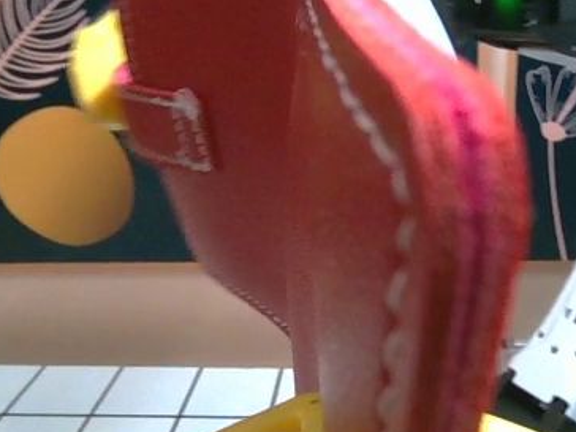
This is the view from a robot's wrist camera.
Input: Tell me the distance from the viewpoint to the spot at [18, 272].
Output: 0.866 m from the camera.
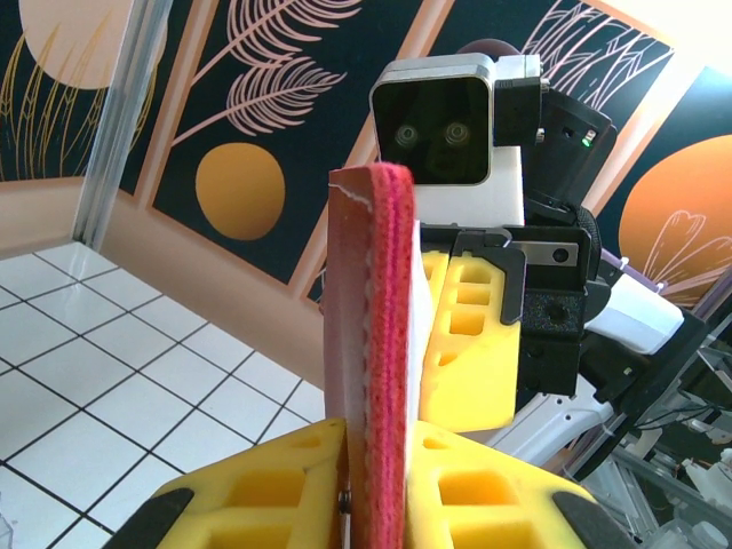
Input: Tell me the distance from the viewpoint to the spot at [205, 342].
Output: 0.773 m from the camera.
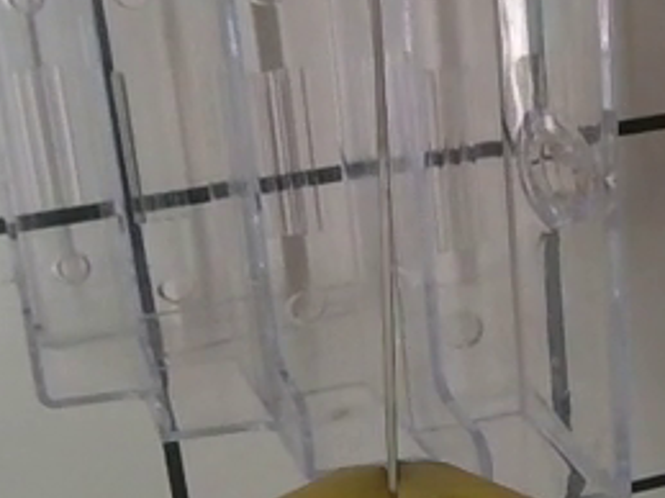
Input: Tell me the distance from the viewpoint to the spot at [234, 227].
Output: 0.237 m from the camera.
